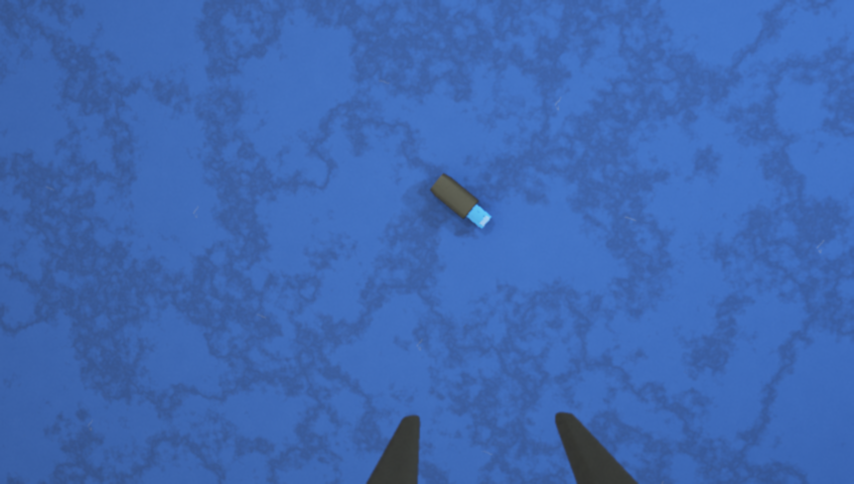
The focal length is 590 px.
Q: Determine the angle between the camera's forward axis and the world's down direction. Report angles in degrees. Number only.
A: 9
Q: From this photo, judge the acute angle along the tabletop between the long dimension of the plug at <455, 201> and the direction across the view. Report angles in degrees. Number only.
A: 39
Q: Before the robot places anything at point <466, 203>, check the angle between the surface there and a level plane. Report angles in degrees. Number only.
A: 2
